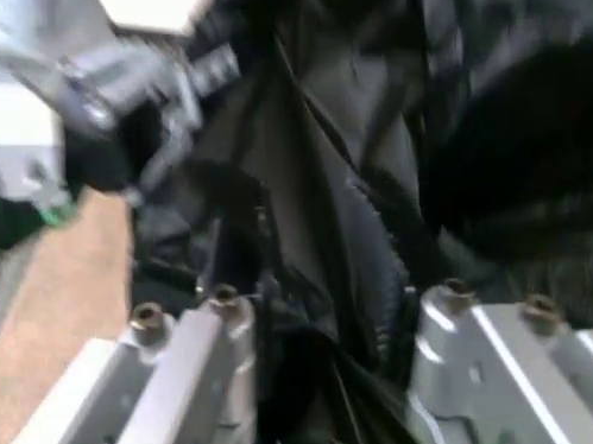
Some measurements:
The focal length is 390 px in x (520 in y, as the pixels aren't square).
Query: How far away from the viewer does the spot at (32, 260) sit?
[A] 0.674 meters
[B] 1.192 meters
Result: [A] 0.674 meters
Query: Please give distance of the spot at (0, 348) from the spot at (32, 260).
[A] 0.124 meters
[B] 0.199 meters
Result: [A] 0.124 meters
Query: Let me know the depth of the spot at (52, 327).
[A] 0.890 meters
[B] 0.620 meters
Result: [B] 0.620 meters
